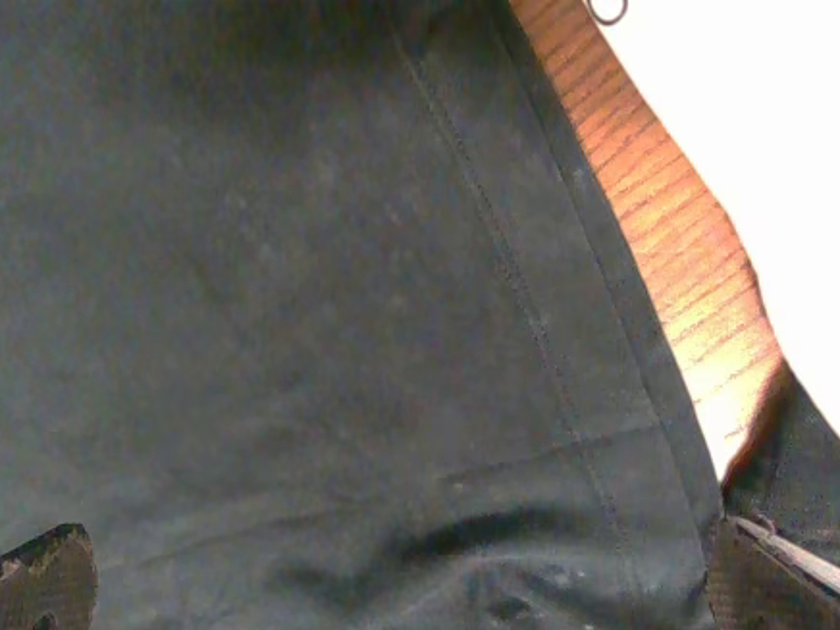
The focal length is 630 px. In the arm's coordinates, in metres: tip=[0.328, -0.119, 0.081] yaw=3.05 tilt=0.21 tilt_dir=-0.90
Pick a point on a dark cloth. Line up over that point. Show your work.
Dark cloth: at (218, 309)
Spot straight below the gripper: (443, 375)
Offset right in the image ≈ -0.068 m
Offset up in the image ≈ 0.018 m
Image right, in the arm's axes = (cos(yaw), sin(yaw)) = (cos(3.05), sin(3.05)) = (-0.996, 0.091)
Image up, in the arm's axes = (-sin(yaw), cos(yaw)) = (-0.091, -0.996)
Move = offset right * image right + offset up * image up = -0.068 * (-0.996, 0.091) + 0.018 * (-0.091, -0.996) = (0.066, -0.024) m
New position = tip + move = (0.328, -0.119) + (0.066, -0.024) = (0.394, -0.143) m
Distance to move = sqrt(0.066^2 + (-0.024)^2) = 0.070 m
Lined up before the move (within 0.02 m)? 0.070 >= 0.02, so no
